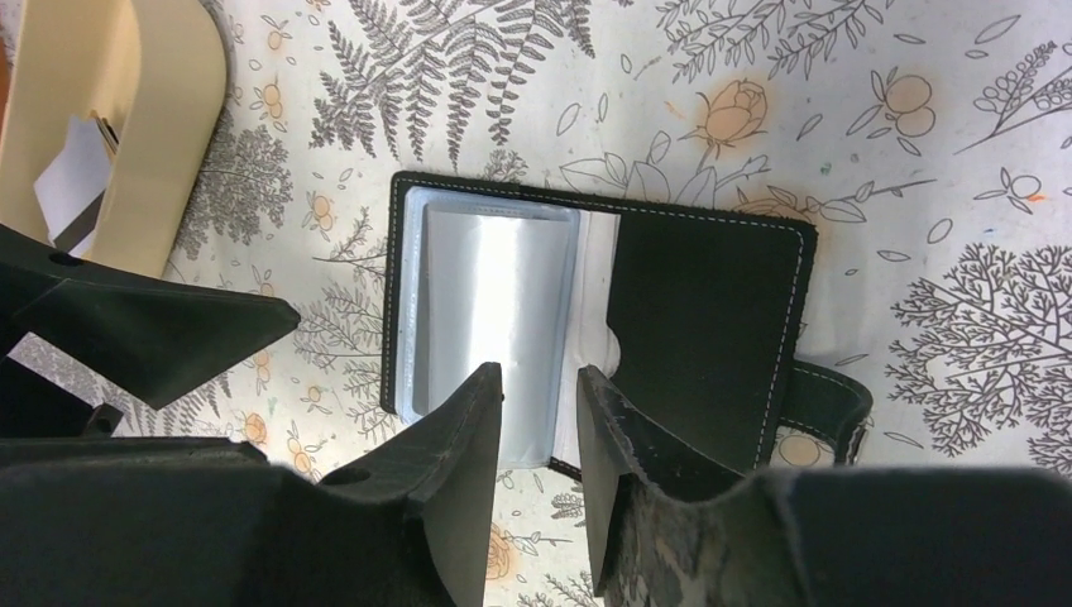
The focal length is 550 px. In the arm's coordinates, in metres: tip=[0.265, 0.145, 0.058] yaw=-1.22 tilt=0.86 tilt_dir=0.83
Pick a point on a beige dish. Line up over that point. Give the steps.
Beige dish: pixel (120, 57)
Spot straight below the gripper: (603, 345)
Offset right in the image ≈ -0.282 m
Offset up in the image ≈ 0.136 m
Image right, in the arm's axes = (cos(yaw), sin(yaw)) = (cos(-1.22), sin(-1.22)) = (0.344, -0.939)
Image up, in the arm's axes = (-sin(yaw), cos(yaw)) = (0.939, 0.344)
Move = offset right · image right + offset up · image up = -0.282 · (0.344, -0.939) + 0.136 · (0.939, 0.344) = (0.031, 0.312) m
Target = tip + move = (0.265, 0.145) + (0.031, 0.312) = (0.296, 0.457) m
Distance to move = √(0.031² + 0.312²) = 0.314 m
Already lined up (within 0.02 m)? 0.314 ≥ 0.02, so no
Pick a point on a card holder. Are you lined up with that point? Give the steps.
Card holder: pixel (553, 283)
Spot straight below the gripper: (603, 345)
Offset right in the image ≈ -0.019 m
Offset up in the image ≈ 0.021 m
Image right, in the arm's axes = (cos(yaw), sin(yaw)) = (cos(-1.22), sin(-1.22)) = (0.344, -0.939)
Image up, in the arm's axes = (-sin(yaw), cos(yaw)) = (0.939, 0.344)
Move = offset right · image right + offset up · image up = -0.019 · (0.344, -0.939) + 0.021 · (0.939, 0.344) = (0.013, 0.025) m
Target = tip + move = (0.265, 0.145) + (0.013, 0.025) = (0.278, 0.170) m
Distance to move = √(0.013² + 0.025²) = 0.028 m
Lined up (within 0.02 m)? 0.028 ≥ 0.02, so no
